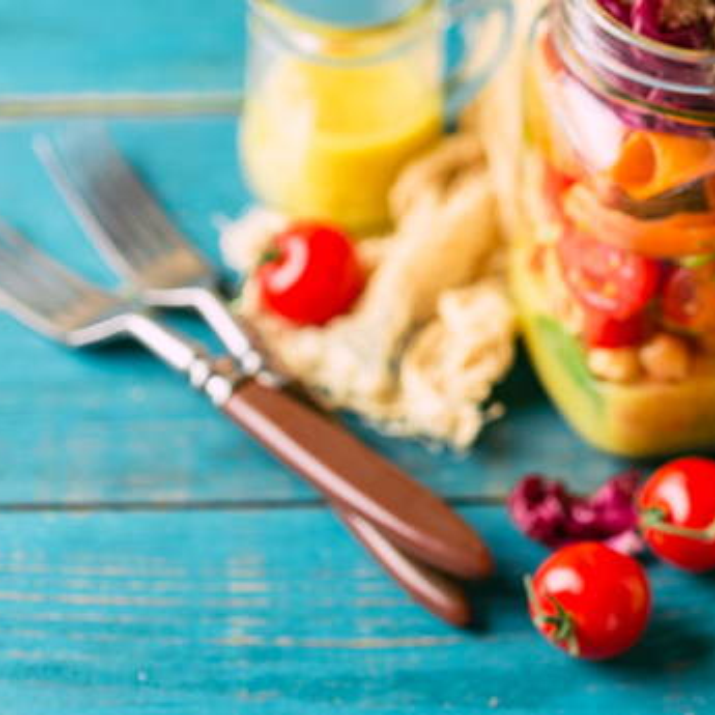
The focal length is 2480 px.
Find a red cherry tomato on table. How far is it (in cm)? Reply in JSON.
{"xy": [589, 599], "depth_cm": 59.2}
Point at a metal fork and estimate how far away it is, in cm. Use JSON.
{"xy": [231, 394], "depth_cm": 63.4}
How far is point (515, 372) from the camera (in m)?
0.678
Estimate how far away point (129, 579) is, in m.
0.622
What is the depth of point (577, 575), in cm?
59.7
